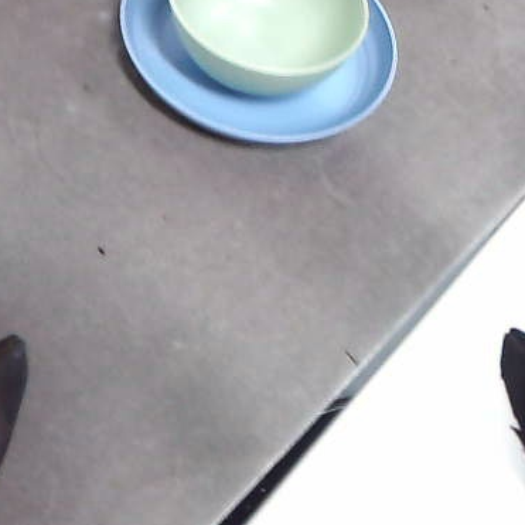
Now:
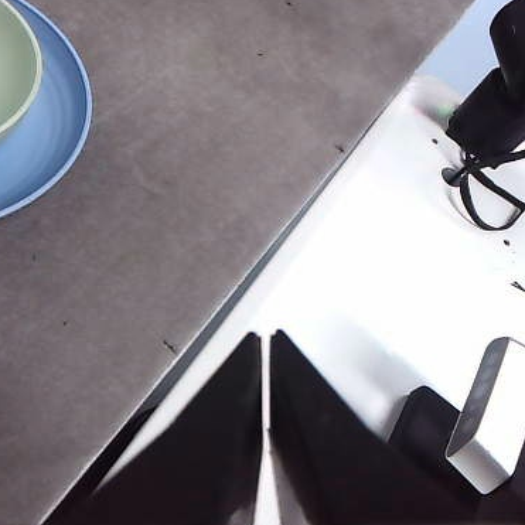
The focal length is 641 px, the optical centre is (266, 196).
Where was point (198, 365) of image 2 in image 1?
[379, 381]
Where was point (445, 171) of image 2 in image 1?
out of view
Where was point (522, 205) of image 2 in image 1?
out of view
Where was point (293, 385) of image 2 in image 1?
on the gripper
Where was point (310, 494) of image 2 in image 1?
on the gripper
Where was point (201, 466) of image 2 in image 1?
on the gripper
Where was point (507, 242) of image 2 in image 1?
out of view
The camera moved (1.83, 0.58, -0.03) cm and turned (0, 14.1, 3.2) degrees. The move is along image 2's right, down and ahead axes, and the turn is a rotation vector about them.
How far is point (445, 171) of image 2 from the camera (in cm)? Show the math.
Same point in image 1: out of view, so can't triangulate
Estimated depth ~ 54.1 cm
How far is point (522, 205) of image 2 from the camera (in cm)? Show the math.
Same point in image 1: out of view, so can't triangulate
Estimated depth ~ 56.1 cm
